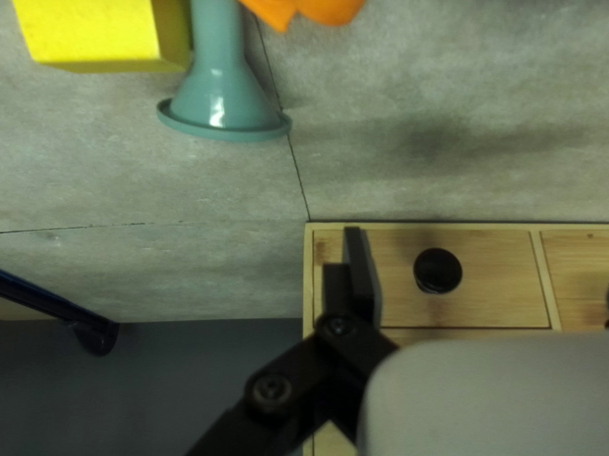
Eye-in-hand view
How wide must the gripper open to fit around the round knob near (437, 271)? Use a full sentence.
Edge to edge, the round knob near (437, 271) spans 1.2 inches.
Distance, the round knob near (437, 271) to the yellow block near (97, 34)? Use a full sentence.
Between the round knob near (437, 271) and the yellow block near (97, 34), the distance is 9.0 inches.
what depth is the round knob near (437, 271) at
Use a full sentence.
The depth at the round knob near (437, 271) is 11.3 inches.
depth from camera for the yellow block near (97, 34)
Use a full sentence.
The depth of the yellow block near (97, 34) is 5.1 inches.
